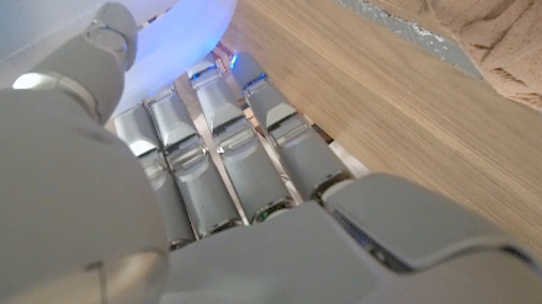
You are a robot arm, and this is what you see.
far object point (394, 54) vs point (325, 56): Point (325, 56).
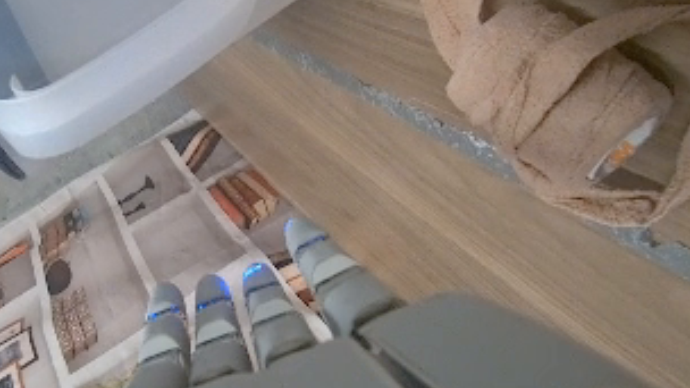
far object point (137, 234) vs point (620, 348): Point (137, 234).
